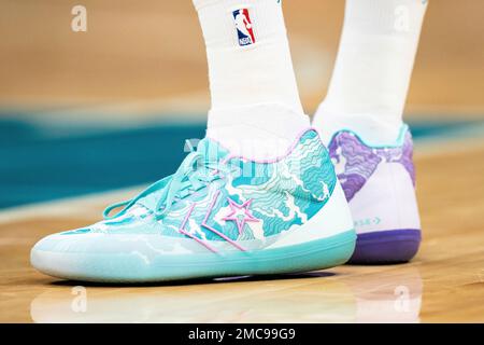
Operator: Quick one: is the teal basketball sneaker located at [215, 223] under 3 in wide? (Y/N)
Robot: N
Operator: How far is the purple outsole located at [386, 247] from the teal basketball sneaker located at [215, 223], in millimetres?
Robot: 238 mm
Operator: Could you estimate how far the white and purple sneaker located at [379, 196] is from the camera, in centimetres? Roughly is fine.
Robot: 171 cm
